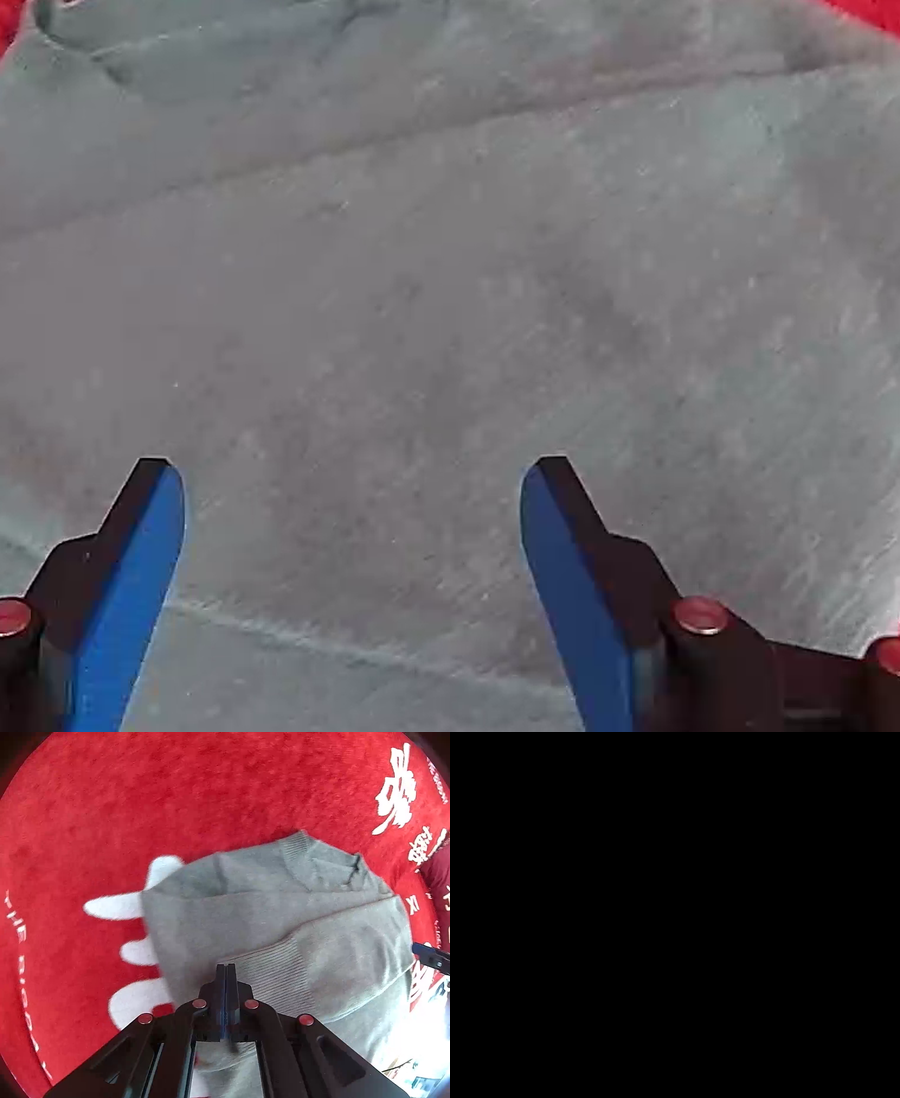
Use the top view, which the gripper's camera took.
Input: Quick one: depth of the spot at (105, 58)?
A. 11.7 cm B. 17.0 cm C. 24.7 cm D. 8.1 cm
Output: C.
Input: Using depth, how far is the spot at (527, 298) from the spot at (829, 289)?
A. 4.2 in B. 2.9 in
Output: B.
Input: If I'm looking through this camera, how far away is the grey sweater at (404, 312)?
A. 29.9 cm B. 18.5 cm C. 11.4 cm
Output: B.
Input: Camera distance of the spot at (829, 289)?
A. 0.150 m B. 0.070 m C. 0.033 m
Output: A.
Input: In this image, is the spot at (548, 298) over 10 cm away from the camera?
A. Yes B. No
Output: A.
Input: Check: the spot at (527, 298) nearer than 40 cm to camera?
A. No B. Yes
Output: B.
